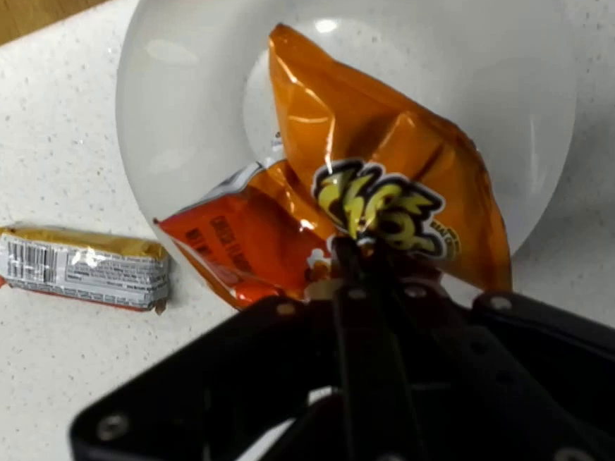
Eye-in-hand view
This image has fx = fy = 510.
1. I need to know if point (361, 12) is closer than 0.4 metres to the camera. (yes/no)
Yes.
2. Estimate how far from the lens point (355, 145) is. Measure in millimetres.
146 millimetres.
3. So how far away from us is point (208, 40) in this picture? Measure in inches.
10.6 inches.
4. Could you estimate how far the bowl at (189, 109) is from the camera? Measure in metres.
0.278 metres.
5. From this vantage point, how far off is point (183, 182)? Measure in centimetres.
27.0 centimetres.
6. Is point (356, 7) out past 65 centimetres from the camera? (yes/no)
No.
